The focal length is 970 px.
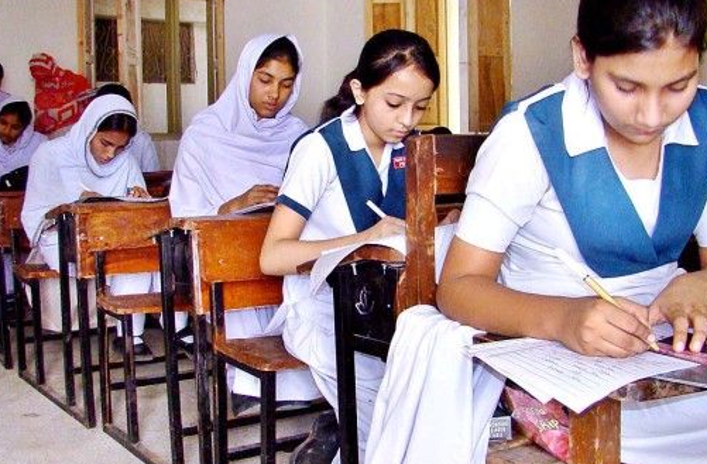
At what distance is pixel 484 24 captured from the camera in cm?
768

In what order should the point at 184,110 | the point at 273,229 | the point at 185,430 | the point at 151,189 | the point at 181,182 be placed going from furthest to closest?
1. the point at 184,110
2. the point at 151,189
3. the point at 181,182
4. the point at 185,430
5. the point at 273,229

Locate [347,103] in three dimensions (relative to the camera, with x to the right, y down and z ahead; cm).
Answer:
(-1, -33, 252)

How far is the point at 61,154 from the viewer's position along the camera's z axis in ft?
14.8

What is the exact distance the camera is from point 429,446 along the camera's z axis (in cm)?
131

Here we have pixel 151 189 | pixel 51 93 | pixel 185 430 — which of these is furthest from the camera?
pixel 51 93

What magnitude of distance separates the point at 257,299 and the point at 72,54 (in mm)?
6616

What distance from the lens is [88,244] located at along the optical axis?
127 inches

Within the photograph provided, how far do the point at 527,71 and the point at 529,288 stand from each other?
22.0ft

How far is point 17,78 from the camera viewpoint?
8.35m

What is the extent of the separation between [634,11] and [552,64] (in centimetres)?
666

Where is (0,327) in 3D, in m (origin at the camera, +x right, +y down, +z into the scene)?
(-1.56, 0.43, 4.35)

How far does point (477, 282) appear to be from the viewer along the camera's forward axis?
4.38 ft

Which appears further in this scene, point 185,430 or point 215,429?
point 185,430

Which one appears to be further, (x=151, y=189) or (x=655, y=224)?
(x=151, y=189)

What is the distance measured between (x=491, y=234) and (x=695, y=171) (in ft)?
1.07

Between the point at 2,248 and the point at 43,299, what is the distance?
288mm

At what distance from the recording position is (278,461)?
284 centimetres

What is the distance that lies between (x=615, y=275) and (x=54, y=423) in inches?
99.2

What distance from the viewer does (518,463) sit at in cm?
132

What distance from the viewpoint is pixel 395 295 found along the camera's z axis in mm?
1599

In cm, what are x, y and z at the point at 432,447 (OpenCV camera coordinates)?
(11, 29, 130)

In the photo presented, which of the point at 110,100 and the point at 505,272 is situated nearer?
the point at 505,272
